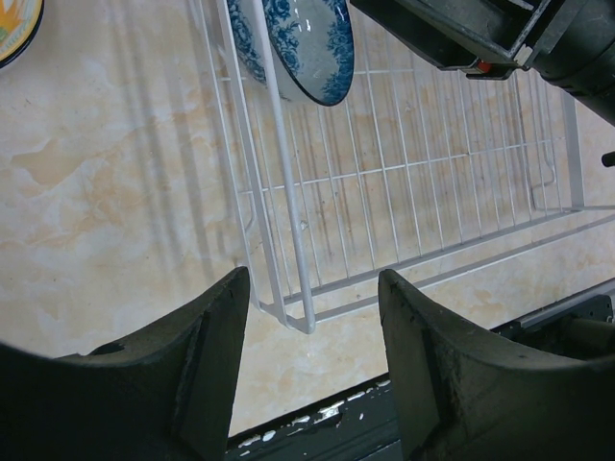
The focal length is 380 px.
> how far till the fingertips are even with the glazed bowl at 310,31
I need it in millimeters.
222 mm
